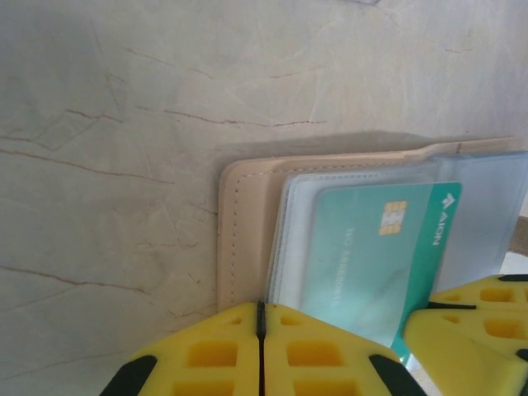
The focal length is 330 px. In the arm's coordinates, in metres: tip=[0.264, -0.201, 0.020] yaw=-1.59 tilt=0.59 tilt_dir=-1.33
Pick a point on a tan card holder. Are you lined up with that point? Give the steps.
Tan card holder: at (243, 223)
Going straight down, the gripper lands at: (254, 314)
Error right in the picture: about -0.004 m
Error up in the picture: about 0.030 m
Picture right, in the arm's axes = (cos(yaw), sin(yaw)) = (cos(-1.59), sin(-1.59)) = (-0.019, -1.000)
Picture up, in the arm's axes = (-sin(yaw), cos(yaw)) = (1.000, -0.019)
Move = error right * picture right + error up * picture up = -0.004 * (-0.019, -1.000) + 0.030 * (1.000, -0.019) = (0.030, 0.003) m
New position = tip + move = (0.264, -0.201) + (0.030, 0.003) = (0.294, -0.198) m
Distance to move = sqrt(0.030^2 + 0.003^2) = 0.030 m
Lined up (within 0.02 m)? 0.030 >= 0.02, so no
